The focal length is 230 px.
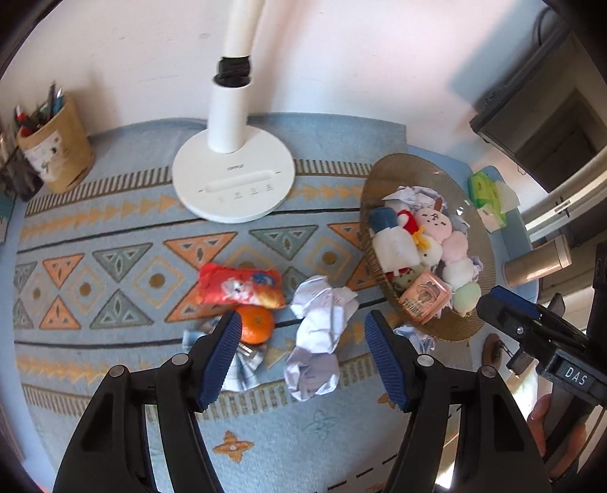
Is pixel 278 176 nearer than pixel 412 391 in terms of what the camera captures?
No

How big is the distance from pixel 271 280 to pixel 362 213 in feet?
0.374

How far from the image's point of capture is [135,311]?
194 mm

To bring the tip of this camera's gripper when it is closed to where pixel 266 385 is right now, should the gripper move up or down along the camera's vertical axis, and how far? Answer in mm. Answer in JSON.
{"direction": "down", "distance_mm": 101}

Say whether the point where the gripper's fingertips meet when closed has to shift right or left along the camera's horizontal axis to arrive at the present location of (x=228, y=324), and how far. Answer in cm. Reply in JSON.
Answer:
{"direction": "left", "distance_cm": 3.4}

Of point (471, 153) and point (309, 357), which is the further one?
point (471, 153)

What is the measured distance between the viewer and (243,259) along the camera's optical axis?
0.818 feet

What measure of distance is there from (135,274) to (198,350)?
0.616ft

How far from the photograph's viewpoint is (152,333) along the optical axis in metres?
0.192

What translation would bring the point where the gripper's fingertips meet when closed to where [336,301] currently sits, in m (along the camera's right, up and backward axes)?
(0.031, -0.008, -0.068)

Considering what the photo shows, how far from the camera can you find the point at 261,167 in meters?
0.277

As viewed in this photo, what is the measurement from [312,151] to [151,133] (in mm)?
251

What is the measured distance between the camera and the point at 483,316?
11.4cm

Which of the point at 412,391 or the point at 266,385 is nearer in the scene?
the point at 412,391

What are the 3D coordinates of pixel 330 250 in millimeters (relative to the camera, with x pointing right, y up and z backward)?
(36, 4, -285)

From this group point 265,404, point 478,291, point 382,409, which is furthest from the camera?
point 478,291

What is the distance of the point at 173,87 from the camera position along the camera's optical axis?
0.217m

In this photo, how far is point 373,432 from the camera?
0.216 m

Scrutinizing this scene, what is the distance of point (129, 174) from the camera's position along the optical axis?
237 mm

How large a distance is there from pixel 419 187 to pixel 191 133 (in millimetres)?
350

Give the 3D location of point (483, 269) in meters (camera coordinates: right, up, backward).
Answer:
(0.298, -0.027, -0.294)

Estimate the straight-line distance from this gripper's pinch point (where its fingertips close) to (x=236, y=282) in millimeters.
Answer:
95

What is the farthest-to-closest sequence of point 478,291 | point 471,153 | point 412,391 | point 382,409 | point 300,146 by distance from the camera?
point 471,153
point 300,146
point 478,291
point 382,409
point 412,391

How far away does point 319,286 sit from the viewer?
210 millimetres

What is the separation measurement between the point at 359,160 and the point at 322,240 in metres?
0.171

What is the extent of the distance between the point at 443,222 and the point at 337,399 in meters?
0.249

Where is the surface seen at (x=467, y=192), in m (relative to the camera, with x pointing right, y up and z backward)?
(0.421, 0.153, -0.465)
